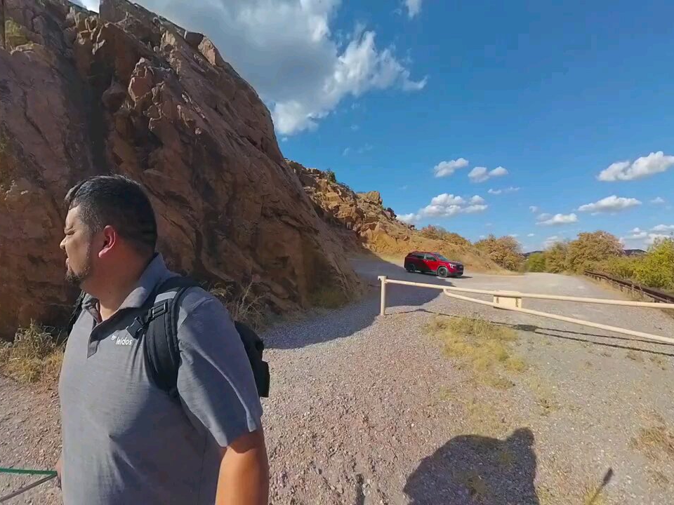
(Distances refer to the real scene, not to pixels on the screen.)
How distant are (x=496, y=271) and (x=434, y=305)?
17.6 meters

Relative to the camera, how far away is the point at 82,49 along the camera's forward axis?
8.07 meters

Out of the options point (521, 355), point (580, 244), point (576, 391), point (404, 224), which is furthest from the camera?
point (404, 224)

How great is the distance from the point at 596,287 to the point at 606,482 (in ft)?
47.0

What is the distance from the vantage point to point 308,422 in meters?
4.31

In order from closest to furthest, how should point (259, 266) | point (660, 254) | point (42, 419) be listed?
point (42, 419) < point (259, 266) < point (660, 254)

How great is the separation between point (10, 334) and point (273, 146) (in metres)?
8.54

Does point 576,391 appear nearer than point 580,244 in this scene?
Yes

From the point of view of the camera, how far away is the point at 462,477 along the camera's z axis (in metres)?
3.63

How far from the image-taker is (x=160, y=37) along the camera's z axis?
10249 millimetres

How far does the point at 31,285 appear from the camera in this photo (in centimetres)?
619

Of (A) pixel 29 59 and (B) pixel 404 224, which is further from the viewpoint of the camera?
(B) pixel 404 224

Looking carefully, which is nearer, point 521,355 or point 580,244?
point 521,355

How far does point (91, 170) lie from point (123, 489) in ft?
26.1

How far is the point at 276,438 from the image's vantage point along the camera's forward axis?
401 cm

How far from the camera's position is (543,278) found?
20.2m

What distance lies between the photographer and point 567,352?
6421mm

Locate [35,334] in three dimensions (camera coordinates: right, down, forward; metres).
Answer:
(-5.07, 1.37, 5.76)

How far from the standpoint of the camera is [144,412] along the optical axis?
116 cm

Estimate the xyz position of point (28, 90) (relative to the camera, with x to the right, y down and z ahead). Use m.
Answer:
(-6.05, -3.18, 6.72)

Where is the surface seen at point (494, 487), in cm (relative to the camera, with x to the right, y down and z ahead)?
(147, 222, 351)

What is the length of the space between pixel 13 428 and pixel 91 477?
4.14 meters

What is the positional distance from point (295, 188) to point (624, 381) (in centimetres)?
906
